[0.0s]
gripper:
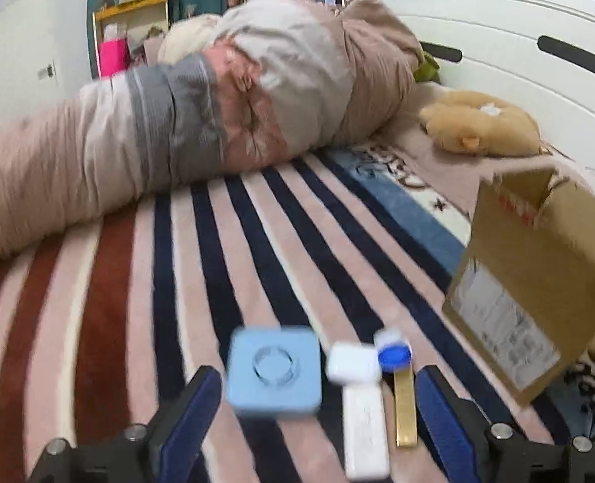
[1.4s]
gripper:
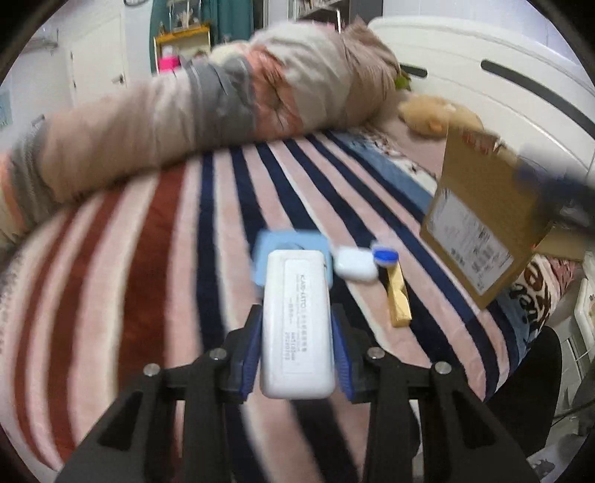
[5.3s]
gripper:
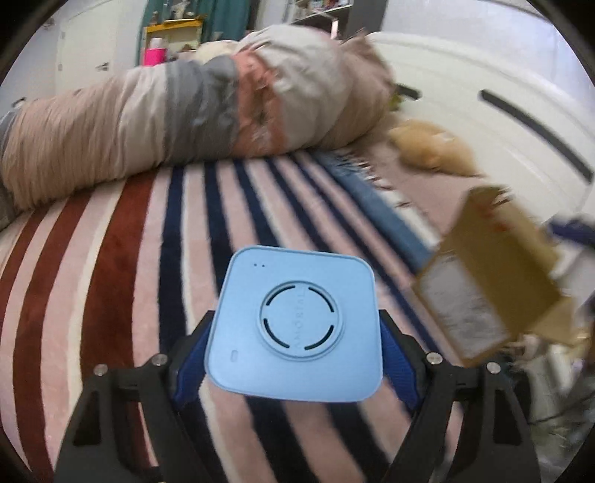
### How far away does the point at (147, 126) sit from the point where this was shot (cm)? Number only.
30.7

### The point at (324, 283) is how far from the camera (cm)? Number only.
11.4

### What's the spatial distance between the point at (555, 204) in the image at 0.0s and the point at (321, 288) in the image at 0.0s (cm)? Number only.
31.3

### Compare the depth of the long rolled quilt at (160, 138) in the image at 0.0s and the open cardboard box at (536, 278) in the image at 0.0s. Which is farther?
long rolled quilt

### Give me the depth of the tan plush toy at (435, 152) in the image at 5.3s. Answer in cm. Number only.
43.1

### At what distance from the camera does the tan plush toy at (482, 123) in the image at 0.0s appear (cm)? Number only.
48.1

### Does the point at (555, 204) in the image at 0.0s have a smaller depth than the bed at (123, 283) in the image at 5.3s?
nope

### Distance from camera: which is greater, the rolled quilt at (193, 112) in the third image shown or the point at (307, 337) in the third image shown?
rolled quilt at (193, 112) in the third image shown

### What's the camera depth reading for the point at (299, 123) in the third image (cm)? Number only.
45.9

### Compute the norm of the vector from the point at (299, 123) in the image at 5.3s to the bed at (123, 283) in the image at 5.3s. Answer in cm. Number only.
46.2

